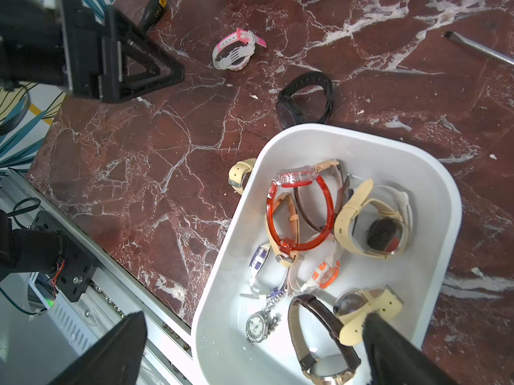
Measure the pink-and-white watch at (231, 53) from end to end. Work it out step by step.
Physical span ~ 6.9 cm
Opposite edges: (216, 68), (254, 34)
Apparent span = sqrt((254 - 216)**2 + (68 - 34)**2) = 51 px
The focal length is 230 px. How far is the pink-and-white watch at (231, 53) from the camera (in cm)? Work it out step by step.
Depth = focal length * physical span / apparent span = 230 * 6.9 / 51 = 31.1 cm
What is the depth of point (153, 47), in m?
0.203
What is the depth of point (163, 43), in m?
0.423
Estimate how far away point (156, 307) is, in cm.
30.7
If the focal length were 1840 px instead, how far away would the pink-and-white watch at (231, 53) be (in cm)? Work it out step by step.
Depth = focal length * physical span / apparent span = 1840 * 6.9 / 51 = 248.9 cm
